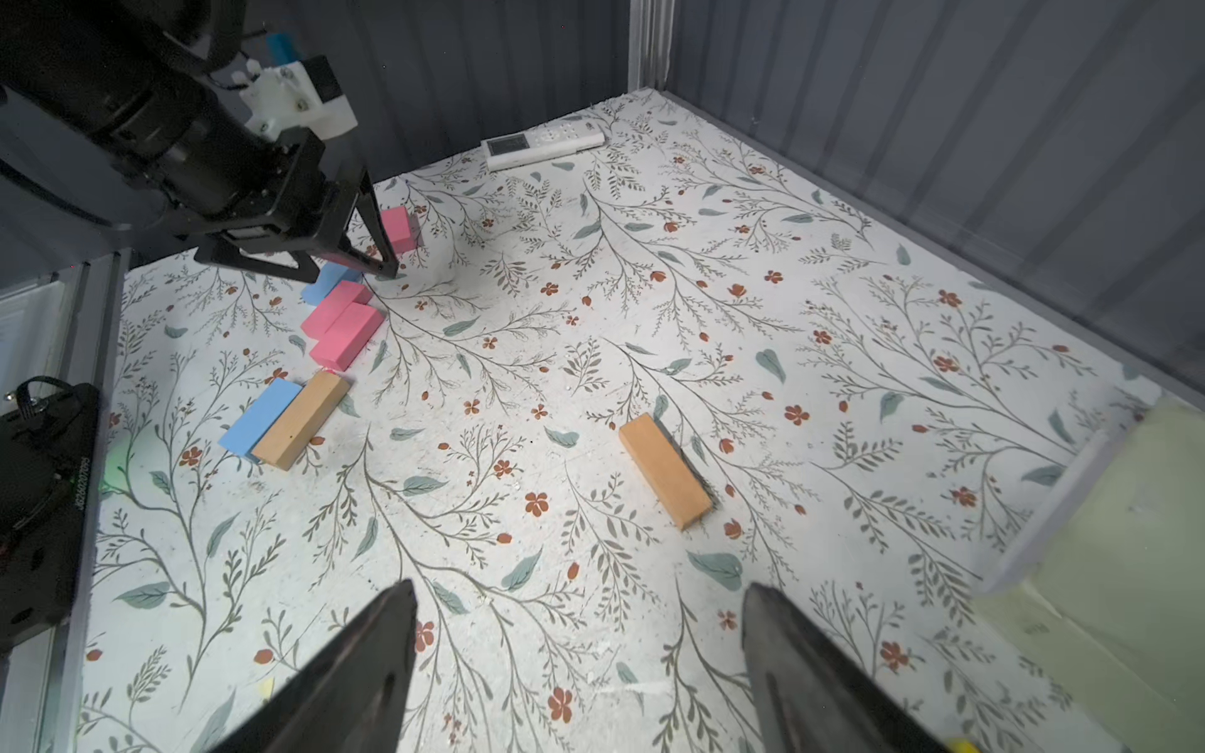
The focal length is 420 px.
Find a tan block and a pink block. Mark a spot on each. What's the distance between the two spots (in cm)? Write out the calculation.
Tan block: at (671, 479), depth ≈ 27.9 cm
Pink block: at (349, 293), depth ≈ 39.9 cm
Gap in the image plane ≈ 31.1 cm
Depth gap = 39.9 − 27.9 = 12.0 cm
Total distance = √(gap in the image plane² + depth gap²) = √(31.1² + 12.0²) = 33.3 cm
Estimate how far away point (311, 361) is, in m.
0.373
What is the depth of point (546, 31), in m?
0.559
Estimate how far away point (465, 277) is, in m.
0.426
